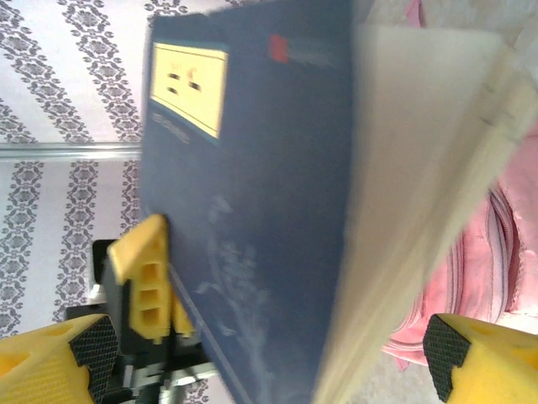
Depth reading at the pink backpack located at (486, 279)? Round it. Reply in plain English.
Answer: It's 26 centimeters away.
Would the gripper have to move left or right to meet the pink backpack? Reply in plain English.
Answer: The pink backpack? right.
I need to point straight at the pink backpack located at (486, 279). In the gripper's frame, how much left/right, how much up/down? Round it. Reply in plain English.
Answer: Move the gripper 17 centimeters right and 9 centimeters down.
